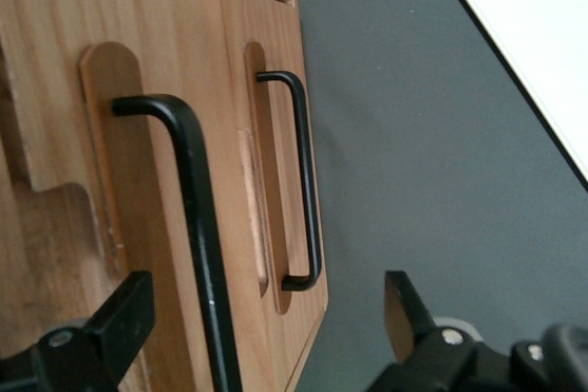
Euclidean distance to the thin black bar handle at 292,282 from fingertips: 17.2 cm
